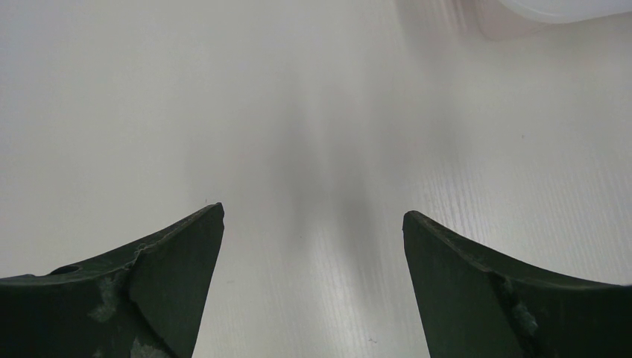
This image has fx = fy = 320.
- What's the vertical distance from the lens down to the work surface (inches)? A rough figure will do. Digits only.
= 11
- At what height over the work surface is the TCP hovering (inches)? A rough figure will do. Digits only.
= 5
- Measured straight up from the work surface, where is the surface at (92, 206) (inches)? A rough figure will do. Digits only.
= 0
